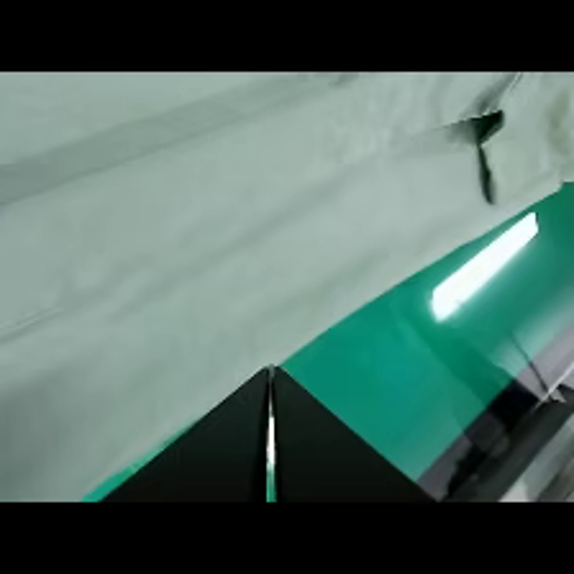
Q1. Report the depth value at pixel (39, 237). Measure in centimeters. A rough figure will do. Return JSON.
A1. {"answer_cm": 23}

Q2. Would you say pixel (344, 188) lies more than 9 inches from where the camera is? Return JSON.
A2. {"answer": true}

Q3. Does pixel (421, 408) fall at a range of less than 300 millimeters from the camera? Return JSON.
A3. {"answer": false}

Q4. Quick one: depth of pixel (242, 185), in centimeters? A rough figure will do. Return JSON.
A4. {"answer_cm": 28}

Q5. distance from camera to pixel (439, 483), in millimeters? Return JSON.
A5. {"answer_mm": 472}

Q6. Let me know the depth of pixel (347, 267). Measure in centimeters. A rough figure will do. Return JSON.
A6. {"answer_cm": 34}

